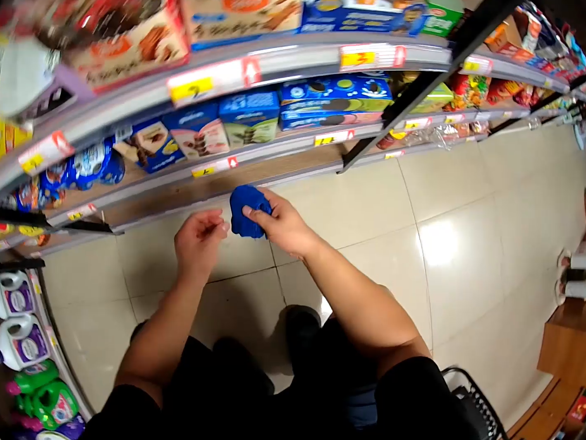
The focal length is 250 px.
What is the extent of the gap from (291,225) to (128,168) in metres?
0.358

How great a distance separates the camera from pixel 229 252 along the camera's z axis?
0.884m

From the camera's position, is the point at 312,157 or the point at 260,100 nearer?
the point at 260,100

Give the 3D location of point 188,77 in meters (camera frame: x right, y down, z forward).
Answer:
(-0.100, -0.142, 0.207)

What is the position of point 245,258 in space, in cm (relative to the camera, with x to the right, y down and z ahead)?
(-16.7, 13.7, 88.6)

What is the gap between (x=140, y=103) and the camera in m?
0.207

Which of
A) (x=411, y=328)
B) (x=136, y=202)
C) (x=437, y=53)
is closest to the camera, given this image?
(x=437, y=53)

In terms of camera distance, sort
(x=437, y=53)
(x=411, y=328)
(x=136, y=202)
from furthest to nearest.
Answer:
(x=136, y=202), (x=411, y=328), (x=437, y=53)

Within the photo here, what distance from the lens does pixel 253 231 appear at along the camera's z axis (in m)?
0.455

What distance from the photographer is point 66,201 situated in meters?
0.411

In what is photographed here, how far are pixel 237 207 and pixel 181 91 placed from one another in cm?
25.7

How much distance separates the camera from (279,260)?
2.941 feet

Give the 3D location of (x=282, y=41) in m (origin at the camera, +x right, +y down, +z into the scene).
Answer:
(-0.006, -0.186, 0.217)

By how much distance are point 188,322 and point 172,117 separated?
35.9 cm

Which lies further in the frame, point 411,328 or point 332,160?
point 332,160

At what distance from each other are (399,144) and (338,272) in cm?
65.9

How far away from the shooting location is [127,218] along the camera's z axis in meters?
0.755

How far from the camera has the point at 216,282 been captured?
86.6 cm

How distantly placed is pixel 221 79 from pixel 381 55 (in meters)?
0.191

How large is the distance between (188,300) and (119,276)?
2.128ft

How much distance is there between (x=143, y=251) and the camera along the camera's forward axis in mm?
843

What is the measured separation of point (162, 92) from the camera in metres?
0.209

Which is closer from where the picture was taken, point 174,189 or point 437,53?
point 437,53
